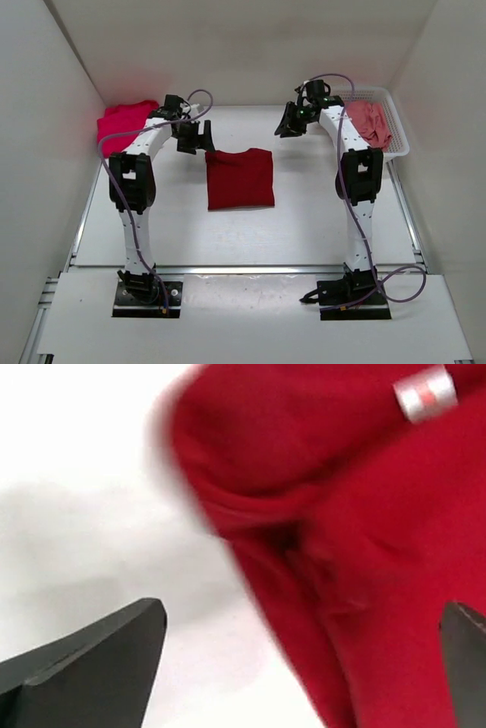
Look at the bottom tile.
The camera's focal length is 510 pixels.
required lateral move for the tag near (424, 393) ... Right
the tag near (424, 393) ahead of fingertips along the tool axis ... 0.102 m
